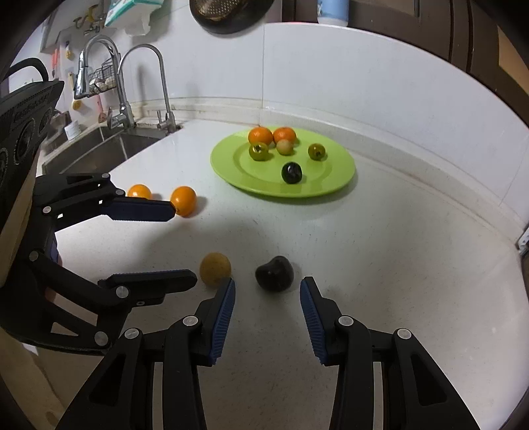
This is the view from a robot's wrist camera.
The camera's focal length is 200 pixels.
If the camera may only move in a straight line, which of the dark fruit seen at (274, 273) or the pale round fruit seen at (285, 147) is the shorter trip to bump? the dark fruit
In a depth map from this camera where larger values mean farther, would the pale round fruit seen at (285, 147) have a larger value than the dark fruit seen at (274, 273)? yes
